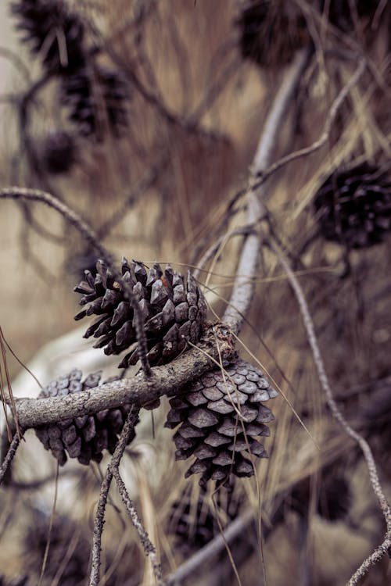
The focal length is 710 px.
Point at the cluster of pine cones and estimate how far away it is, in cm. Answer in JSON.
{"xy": [168, 332], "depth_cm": 36.1}
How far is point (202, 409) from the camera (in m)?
0.36
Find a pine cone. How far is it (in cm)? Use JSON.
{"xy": [155, 304], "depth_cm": 36.3}
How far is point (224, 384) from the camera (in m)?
0.36
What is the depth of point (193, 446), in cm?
36.6
